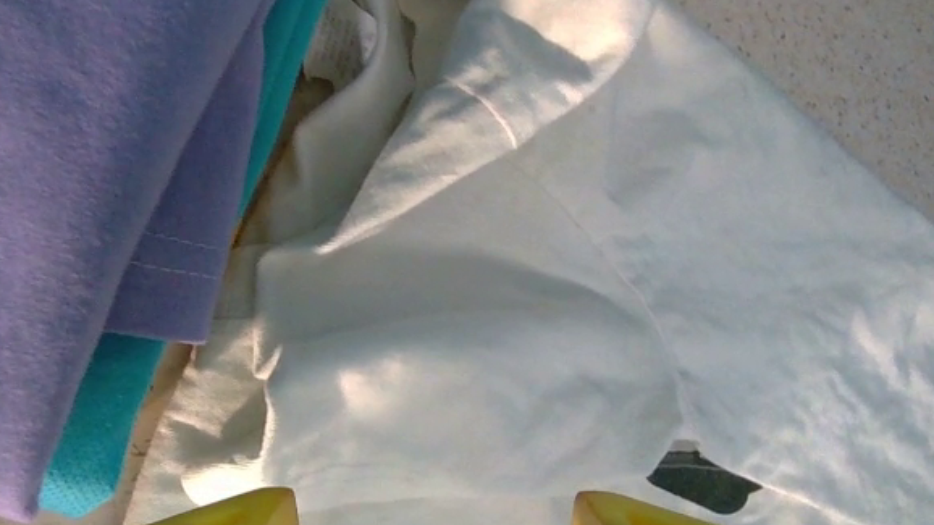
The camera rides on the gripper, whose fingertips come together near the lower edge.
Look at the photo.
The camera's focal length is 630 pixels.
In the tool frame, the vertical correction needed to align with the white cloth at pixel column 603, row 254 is 2.6 centimetres down.
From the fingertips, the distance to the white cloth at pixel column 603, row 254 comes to 17.7 centimetres.
